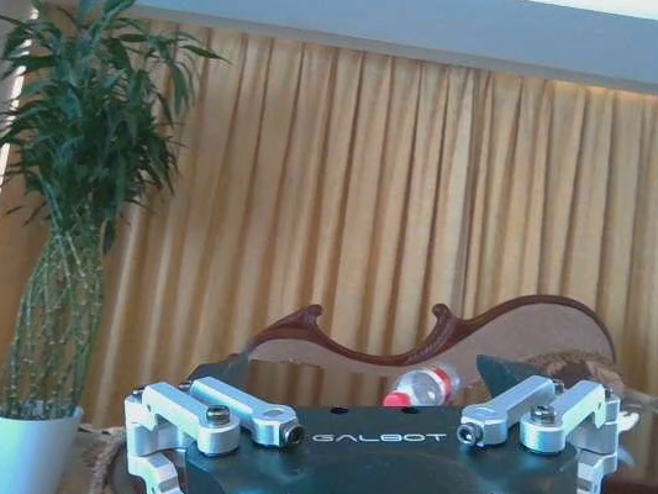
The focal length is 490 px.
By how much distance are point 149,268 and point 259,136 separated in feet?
3.105

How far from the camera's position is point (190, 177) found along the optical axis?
2707 millimetres

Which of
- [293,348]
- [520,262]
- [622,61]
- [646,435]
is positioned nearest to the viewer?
[646,435]

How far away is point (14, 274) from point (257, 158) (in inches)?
57.24

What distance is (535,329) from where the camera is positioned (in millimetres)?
2088

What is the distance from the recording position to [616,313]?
269.8 cm

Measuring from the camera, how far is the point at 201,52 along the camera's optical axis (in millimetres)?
2214

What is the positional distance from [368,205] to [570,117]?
1.315 metres

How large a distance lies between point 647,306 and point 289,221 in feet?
6.816

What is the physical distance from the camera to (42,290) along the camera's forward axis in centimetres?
193.0

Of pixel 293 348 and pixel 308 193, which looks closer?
pixel 293 348

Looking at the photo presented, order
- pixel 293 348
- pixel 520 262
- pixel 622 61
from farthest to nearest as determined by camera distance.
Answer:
1. pixel 520 262
2. pixel 622 61
3. pixel 293 348

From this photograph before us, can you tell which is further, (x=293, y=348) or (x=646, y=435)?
(x=293, y=348)

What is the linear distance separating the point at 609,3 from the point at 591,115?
0.954 meters

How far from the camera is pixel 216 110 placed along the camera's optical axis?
2743mm

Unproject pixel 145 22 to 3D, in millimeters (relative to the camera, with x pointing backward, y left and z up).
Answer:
(-2765, 1040, 1269)

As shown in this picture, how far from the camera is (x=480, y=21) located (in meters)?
2.189

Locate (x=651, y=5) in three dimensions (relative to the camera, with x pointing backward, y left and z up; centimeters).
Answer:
(-198.0, -133.8, 100.3)

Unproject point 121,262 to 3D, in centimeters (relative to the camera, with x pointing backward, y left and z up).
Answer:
(-263.7, 111.8, -8.4)

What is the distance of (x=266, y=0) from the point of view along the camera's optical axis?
2.281 metres

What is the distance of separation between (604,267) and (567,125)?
2.799ft

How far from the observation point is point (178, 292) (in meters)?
2.658

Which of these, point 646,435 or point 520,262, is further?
point 520,262
